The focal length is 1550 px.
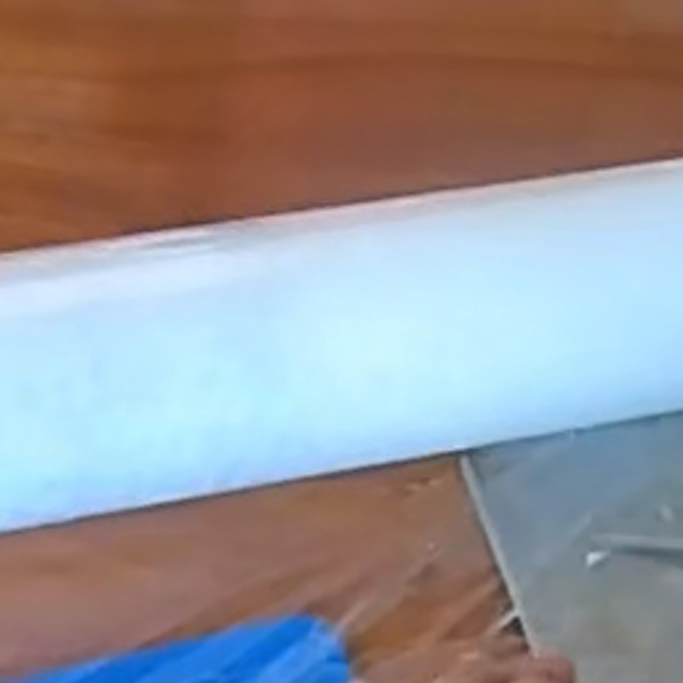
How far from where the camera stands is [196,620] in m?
0.481

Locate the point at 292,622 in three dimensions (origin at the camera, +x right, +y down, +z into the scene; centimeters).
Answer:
(-1.5, 8.3, 47.0)

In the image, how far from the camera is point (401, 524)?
0.506m

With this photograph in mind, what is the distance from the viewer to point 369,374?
471 mm

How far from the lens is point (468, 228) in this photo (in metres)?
0.471

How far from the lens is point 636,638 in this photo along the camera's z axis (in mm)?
480

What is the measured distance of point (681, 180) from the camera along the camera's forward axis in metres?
0.484

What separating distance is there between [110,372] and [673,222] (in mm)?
180

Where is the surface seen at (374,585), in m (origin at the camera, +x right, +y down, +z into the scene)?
(0.010, 0.074, 0.485)

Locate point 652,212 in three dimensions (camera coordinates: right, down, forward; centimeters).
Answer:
(9.6, -4.0, 48.3)

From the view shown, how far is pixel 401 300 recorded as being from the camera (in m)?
0.469

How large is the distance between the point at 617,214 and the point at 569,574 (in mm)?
113

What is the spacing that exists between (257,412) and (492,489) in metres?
0.094

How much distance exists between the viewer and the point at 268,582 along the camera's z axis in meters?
0.490

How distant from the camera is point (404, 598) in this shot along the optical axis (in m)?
0.483
